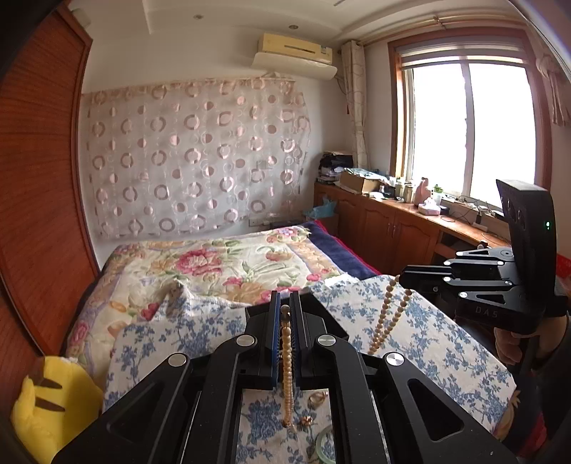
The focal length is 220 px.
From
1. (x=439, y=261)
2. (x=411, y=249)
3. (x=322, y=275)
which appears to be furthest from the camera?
(x=411, y=249)

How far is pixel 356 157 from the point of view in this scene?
207.2 centimetres

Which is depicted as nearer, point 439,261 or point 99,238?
point 439,261

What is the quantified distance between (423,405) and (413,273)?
150 mm

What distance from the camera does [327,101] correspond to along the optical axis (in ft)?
6.718

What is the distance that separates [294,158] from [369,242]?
1131 mm

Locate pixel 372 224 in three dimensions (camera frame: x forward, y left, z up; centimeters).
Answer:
(170.3, -71.5, 15.0)

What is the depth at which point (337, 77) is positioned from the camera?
76.55 inches

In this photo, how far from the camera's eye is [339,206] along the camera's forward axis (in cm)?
206.0

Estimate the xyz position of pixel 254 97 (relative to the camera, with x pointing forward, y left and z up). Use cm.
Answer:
(176.5, 29.1, 139.2)

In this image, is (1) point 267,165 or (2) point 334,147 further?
(2) point 334,147

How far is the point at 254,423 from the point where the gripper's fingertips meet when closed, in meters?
0.221

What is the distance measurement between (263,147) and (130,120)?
134.5cm

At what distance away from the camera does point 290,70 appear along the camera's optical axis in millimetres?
1721

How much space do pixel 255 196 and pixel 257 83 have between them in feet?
3.852

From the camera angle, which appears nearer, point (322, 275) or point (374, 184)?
point (322, 275)

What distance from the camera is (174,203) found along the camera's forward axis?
6.111ft

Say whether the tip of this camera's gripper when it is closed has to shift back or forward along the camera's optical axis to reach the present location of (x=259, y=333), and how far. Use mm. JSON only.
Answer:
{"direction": "back", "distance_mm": 45}

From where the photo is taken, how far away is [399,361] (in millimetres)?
63

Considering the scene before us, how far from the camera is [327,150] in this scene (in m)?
2.279

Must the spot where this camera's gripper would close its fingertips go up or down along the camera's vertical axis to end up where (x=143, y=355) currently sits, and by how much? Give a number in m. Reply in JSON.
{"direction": "down", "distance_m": 0.162}

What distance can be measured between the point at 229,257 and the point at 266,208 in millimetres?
1117

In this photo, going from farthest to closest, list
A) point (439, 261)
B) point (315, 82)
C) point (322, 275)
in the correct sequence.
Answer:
point (315, 82) → point (439, 261) → point (322, 275)

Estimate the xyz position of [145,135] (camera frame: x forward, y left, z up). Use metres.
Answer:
(1.502, 1.250, 0.963)

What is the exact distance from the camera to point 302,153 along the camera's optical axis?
2165mm

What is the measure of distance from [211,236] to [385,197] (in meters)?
1.704

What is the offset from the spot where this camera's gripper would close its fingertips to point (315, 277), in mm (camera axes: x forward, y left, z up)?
(920, -148, -135)
